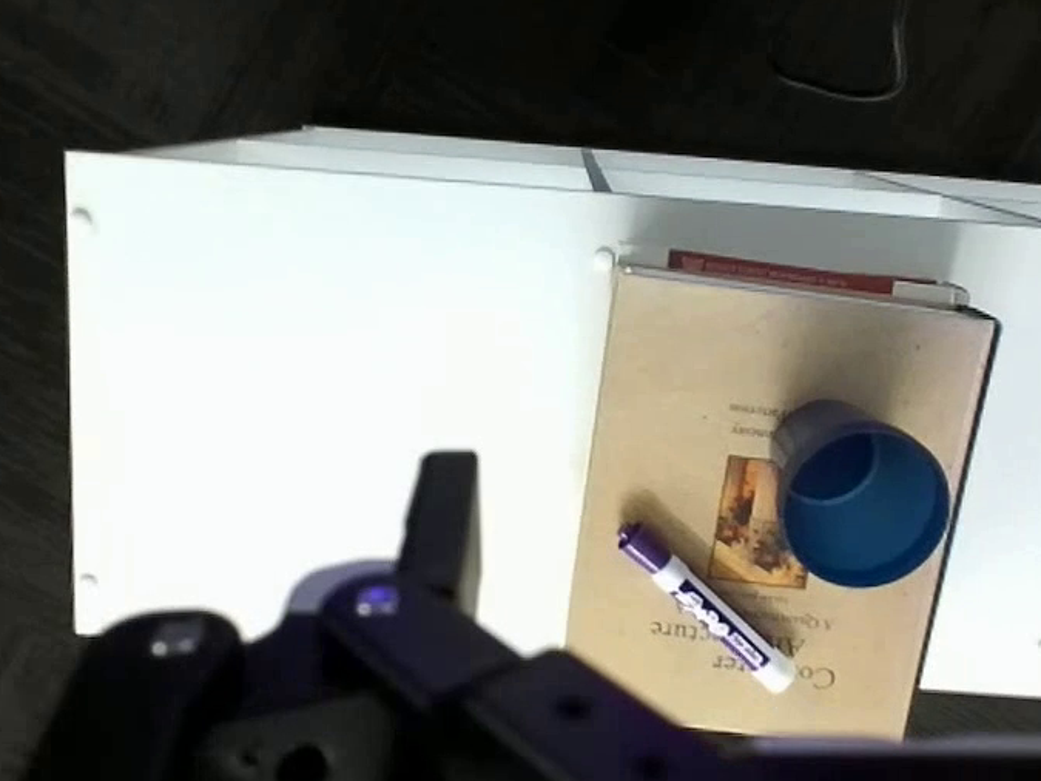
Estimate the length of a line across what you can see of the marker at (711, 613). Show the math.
Physical size ≈ 12.2 cm
Endpoints: (622, 530), (788, 684)
Size in the image = sqrt((788 - 622)^2 + (684 - 530)^2) = 226 px
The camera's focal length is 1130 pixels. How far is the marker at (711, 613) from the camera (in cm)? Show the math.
Depth = focal length * physical size / size in the image = 1130 * 12.2 / 226 = 61.0 cm
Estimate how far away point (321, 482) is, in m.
0.685
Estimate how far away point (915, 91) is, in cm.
123.6
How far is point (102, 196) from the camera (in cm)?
63.9
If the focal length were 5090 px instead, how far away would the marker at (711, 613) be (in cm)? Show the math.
Depth = focal length * physical size / size in the image = 5090 * 12.2 / 226 = 274.8 cm
